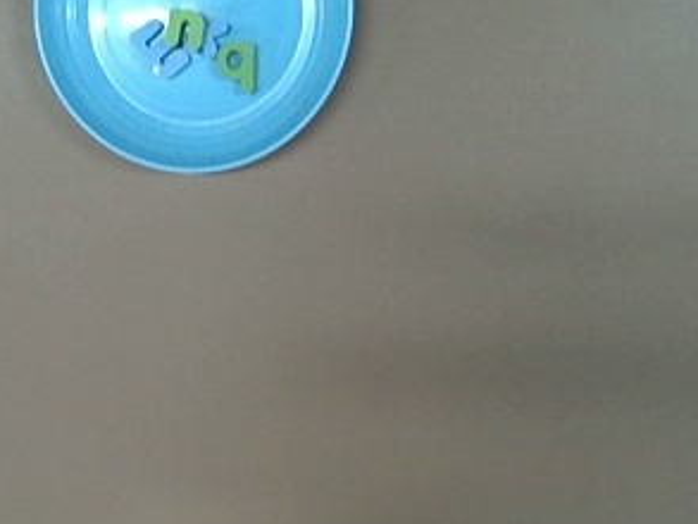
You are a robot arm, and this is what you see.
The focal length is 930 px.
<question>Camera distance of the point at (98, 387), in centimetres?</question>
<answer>From the viewpoint of this photo, the point at (98, 387) is 62.7 centimetres away.</answer>
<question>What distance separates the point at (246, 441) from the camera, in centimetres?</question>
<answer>The estimated depth of the point at (246, 441) from the camera is 64.3 centimetres.</answer>
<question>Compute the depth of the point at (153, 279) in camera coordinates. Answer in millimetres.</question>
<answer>The point at (153, 279) appears at a camera distance of 618 millimetres.</answer>
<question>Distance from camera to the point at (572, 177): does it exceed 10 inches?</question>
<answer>yes</answer>
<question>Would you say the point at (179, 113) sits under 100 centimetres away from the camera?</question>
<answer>yes</answer>
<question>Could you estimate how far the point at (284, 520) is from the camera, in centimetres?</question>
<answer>In this image, the depth of the point at (284, 520) is roughly 65.6 centimetres.</answer>
